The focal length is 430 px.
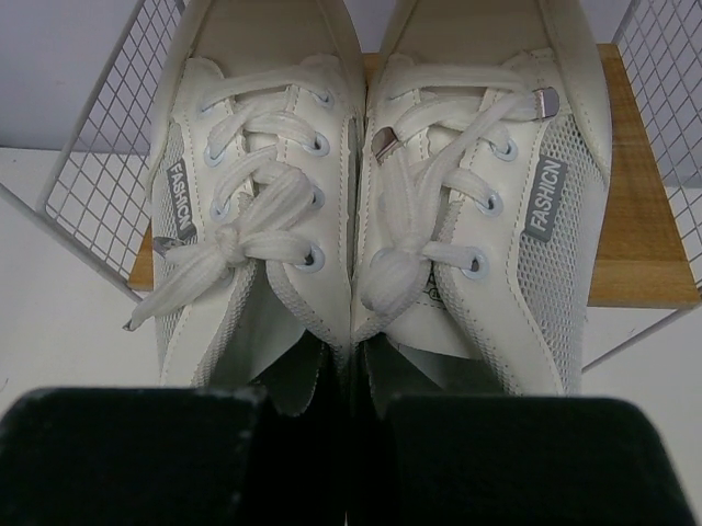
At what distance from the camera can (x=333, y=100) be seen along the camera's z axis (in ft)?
0.436

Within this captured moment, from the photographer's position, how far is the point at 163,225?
0.132 m

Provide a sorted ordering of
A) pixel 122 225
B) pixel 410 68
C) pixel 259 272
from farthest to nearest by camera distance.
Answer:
pixel 122 225
pixel 410 68
pixel 259 272

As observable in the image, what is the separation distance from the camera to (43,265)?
0.543m

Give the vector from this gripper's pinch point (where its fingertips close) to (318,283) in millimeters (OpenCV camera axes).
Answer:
(-6, -13, -41)

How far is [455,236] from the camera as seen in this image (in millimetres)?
110

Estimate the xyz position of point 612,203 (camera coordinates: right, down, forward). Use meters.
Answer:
(0.138, -0.031, 0.226)

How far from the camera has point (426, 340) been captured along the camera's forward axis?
111mm

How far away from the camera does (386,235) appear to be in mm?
114

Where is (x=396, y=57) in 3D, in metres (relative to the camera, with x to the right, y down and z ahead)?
(0.014, -0.066, 0.138)

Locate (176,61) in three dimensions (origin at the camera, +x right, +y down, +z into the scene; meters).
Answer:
(-0.061, -0.070, 0.148)

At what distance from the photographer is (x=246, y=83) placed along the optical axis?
13.3cm

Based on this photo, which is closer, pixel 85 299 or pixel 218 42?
pixel 218 42

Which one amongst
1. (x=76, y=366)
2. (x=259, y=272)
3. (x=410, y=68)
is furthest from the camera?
(x=76, y=366)

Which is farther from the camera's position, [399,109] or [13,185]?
[13,185]

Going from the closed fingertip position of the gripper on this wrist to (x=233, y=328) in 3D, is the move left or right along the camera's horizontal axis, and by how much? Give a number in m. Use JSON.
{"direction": "left", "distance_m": 0.027}

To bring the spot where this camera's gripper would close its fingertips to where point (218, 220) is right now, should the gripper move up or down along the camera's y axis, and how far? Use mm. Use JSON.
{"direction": "up", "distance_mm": 30}

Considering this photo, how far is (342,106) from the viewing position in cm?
13.4

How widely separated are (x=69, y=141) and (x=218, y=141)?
0.387 feet

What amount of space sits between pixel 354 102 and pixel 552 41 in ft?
0.210

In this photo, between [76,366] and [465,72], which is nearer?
[465,72]

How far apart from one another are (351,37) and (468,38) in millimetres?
40

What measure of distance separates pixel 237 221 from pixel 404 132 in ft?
0.176

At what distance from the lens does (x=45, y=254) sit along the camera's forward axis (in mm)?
551

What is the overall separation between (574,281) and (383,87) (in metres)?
0.081

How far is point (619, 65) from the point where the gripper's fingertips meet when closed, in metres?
0.254

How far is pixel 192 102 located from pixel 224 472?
13.4 centimetres
